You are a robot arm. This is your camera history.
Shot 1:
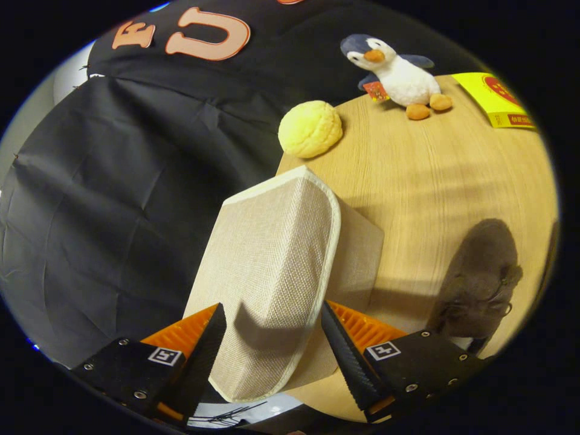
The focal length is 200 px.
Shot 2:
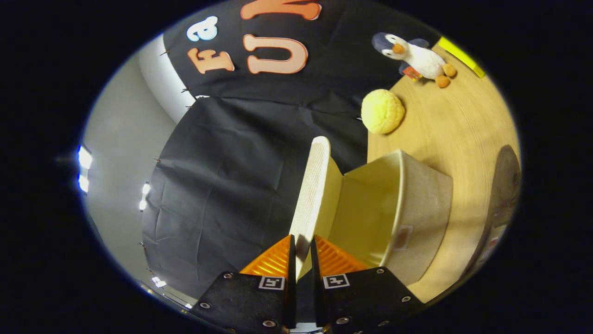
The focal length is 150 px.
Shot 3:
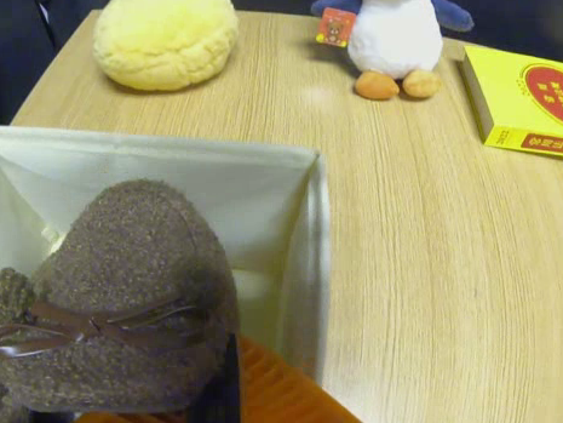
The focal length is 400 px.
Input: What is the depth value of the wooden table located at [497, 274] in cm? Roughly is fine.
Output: 35 cm
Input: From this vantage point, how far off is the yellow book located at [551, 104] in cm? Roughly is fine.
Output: 42 cm
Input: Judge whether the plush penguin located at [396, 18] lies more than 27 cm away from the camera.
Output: yes
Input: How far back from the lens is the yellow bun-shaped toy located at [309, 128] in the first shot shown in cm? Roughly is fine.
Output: 41 cm
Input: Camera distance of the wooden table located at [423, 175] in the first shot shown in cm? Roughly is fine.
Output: 27 cm
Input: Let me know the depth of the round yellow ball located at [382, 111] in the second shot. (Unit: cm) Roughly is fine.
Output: 39 cm
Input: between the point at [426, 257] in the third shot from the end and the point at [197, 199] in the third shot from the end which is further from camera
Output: the point at [197, 199] in the third shot from the end
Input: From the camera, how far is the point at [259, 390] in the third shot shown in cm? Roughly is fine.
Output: 11 cm
